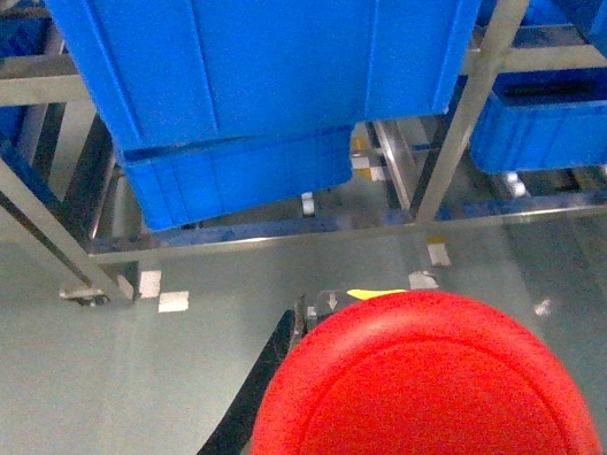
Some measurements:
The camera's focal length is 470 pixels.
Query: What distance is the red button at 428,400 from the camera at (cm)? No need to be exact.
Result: 6 centimeters
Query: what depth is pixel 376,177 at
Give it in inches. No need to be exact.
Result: 50 inches
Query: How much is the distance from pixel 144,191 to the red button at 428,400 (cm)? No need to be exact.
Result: 82 centimeters
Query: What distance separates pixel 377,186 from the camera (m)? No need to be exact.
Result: 1.25 meters
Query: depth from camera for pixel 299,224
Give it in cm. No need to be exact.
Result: 90 centimeters
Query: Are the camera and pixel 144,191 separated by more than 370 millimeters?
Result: Yes
